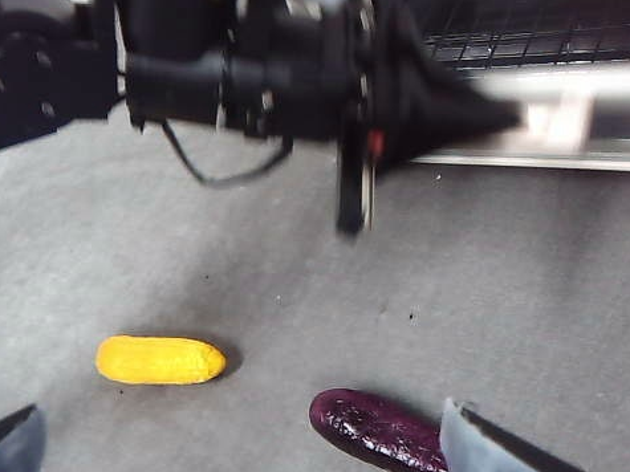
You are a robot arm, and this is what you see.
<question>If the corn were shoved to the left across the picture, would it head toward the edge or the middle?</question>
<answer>the edge</answer>
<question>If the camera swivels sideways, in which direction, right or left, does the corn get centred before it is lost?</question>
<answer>left</answer>
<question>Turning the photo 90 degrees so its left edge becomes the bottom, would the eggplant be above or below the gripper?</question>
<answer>above</answer>
